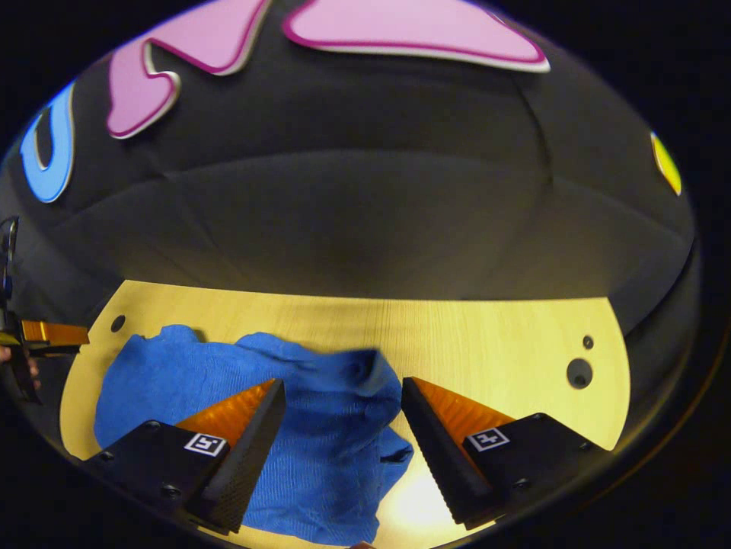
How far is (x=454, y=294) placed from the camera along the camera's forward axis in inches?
12.46

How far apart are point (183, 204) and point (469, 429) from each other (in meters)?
0.333

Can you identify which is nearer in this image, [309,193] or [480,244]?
[309,193]

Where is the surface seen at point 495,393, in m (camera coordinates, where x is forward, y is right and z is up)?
(0.225, 0.158, -0.154)

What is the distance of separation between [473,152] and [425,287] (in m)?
0.201

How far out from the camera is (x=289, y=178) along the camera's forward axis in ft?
0.595

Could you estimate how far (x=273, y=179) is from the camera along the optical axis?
183mm

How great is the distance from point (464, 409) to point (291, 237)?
0.232 m

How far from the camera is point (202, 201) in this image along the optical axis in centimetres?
20.9

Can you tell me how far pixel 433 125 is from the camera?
5.12 inches

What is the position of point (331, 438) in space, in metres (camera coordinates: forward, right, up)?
(0.189, -0.028, -0.184)

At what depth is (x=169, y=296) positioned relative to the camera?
0.381m

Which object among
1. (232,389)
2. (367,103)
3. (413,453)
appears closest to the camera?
(367,103)

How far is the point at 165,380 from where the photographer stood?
0.233 m

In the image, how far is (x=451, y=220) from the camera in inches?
8.09

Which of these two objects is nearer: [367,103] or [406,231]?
[367,103]

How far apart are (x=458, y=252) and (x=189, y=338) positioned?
0.382m
